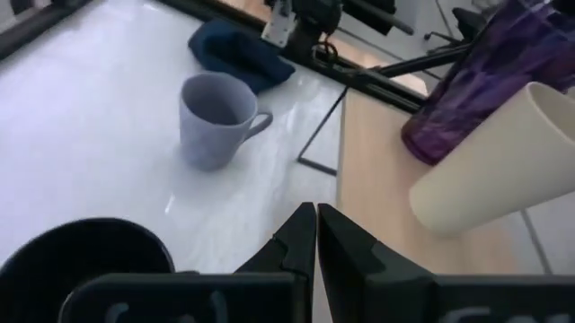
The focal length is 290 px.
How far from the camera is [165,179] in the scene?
0.401 meters

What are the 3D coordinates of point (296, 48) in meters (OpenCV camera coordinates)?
(0.014, -0.235, 0.591)

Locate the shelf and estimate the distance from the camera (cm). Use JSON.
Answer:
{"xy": [377, 180], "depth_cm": 28.7}

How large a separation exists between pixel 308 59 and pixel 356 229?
575mm

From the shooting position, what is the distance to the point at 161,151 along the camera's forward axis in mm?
427

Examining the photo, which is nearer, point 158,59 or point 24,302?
point 24,302

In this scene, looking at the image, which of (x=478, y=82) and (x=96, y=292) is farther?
(x=478, y=82)

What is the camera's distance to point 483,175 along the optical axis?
0.211 m

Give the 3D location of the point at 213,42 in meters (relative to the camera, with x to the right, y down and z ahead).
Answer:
(-0.127, -0.201, 0.478)

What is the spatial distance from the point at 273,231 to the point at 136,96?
31.2 centimetres

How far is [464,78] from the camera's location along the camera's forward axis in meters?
0.258

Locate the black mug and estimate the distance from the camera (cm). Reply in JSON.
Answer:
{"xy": [82, 261], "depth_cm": 25.9}

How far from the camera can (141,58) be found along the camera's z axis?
528 mm

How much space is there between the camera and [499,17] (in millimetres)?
227

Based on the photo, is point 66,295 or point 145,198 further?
point 145,198

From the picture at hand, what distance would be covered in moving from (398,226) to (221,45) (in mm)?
395

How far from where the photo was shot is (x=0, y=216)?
30.6cm

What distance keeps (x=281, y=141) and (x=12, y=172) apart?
1.215ft

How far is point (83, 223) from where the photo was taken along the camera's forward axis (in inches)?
9.26
